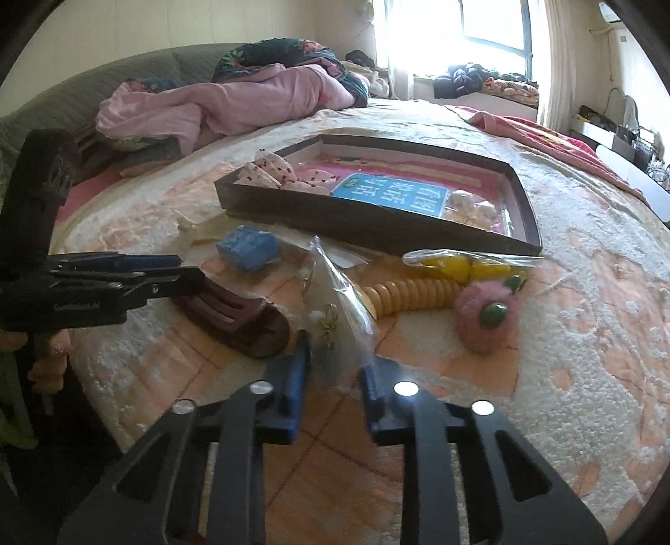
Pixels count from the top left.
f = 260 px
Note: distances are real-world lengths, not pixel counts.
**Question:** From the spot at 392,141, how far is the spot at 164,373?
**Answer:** 38.5 centimetres

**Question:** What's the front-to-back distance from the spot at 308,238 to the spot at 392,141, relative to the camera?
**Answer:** 16.0 centimetres

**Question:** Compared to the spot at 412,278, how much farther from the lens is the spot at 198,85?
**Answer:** 41.5 centimetres

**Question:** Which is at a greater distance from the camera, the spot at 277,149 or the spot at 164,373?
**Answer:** The spot at 277,149

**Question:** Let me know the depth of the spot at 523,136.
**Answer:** 51.5 centimetres

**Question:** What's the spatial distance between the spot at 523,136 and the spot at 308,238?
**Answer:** 77.1 centimetres

